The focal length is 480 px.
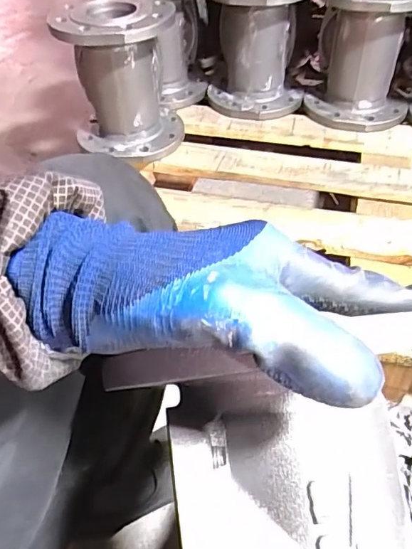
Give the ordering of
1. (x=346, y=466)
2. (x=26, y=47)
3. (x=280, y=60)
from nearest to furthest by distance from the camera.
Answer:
1. (x=346, y=466)
2. (x=280, y=60)
3. (x=26, y=47)

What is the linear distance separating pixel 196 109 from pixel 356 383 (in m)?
0.839

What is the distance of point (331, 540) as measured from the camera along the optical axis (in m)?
0.212

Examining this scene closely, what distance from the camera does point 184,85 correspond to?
3.087 ft

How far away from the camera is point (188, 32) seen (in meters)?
0.911

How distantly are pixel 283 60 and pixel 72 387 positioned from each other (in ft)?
2.564

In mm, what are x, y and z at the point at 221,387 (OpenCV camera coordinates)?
(8, 56, 238)

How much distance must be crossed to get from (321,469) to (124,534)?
455 millimetres

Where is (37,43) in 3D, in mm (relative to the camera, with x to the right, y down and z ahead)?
(-551, -758, 1539)

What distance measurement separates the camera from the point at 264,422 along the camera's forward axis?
22.7 cm

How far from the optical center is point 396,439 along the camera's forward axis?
443 millimetres

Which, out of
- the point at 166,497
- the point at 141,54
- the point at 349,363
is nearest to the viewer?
the point at 349,363

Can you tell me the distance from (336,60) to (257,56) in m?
0.141

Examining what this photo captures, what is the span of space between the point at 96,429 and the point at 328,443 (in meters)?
0.160

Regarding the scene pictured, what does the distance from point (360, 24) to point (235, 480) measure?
2.497ft

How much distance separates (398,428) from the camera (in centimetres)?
45.0

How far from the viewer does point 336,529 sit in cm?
21.3

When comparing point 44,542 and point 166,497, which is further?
point 166,497

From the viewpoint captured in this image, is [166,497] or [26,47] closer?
[166,497]

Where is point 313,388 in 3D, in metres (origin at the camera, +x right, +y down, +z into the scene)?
(0.038, 0.041, 0.173)

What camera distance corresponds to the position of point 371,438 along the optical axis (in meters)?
0.233

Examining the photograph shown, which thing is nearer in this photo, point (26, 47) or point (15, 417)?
point (15, 417)

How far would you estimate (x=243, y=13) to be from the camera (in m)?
0.786
